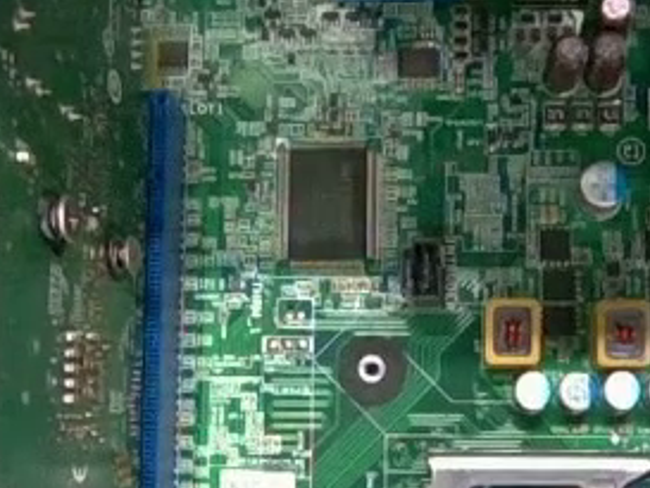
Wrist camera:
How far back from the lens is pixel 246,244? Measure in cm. 17.1 cm
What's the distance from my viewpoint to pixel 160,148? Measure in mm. 166 mm
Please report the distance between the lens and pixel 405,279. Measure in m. 0.164 m
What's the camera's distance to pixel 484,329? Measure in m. 0.159 m
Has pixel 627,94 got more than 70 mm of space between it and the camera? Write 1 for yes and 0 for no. 1
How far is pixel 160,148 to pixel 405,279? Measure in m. 0.047 m
